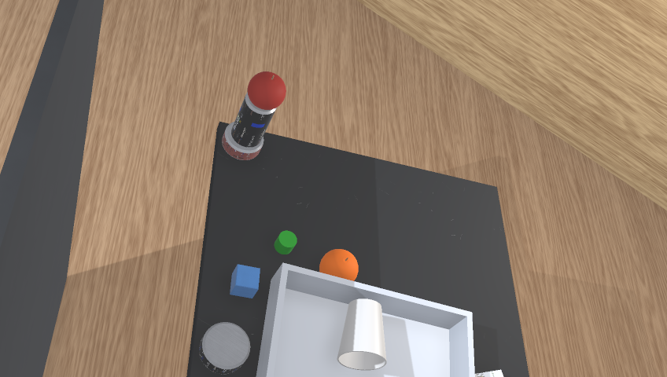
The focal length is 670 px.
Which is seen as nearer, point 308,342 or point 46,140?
point 46,140

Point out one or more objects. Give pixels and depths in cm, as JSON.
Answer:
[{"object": "can", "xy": [251, 124], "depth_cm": 134.1}, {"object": "block", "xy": [245, 281], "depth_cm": 123.0}, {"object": "cup", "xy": [362, 336], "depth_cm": 120.9}]

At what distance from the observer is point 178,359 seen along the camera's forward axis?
2.109 meters

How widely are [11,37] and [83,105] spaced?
152.3 centimetres

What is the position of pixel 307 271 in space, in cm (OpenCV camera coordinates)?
(-4.9, 15.5, 125.3)

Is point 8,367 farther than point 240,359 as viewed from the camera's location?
No

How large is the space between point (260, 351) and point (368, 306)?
21.4 cm

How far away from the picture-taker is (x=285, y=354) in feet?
4.022

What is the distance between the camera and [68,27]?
784mm

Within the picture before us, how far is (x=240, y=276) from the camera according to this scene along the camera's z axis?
1.231 meters

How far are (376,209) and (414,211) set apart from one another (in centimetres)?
9.8

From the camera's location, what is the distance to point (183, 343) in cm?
214.2

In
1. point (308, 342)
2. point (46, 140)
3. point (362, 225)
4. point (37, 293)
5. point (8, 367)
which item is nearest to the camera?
point (46, 140)

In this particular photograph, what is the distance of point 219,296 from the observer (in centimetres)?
124.3

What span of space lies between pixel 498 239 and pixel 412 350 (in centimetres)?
39.7

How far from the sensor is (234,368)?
3.782ft

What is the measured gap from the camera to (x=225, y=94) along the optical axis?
276.2 cm

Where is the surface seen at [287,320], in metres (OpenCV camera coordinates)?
(-0.087, 0.248, 1.265)
